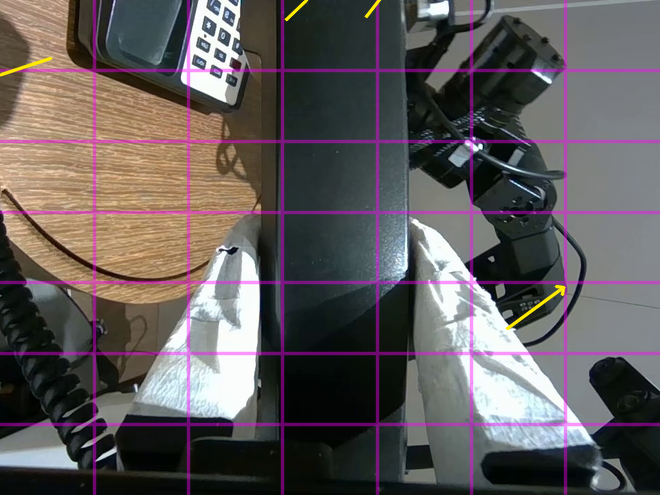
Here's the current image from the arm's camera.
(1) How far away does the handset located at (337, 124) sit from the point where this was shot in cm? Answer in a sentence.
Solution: It's roughly 9.6 cm from the lens.
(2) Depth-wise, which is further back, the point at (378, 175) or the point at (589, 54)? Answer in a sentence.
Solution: It would be the point at (589, 54).
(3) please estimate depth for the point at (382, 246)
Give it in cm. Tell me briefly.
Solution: Somewhere near 9.8 cm.
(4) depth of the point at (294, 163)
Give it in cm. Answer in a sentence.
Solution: The depth is 9.5 cm.
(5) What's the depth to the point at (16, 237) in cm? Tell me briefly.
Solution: Estimated at 24.4 cm.
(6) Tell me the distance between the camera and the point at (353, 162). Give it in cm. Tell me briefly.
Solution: Estimated at 9.6 cm.
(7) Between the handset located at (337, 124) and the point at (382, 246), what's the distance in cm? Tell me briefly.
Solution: Straight line: 2.8 cm.
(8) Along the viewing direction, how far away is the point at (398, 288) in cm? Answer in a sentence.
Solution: The point at (398, 288) sits about 9.7 cm away.
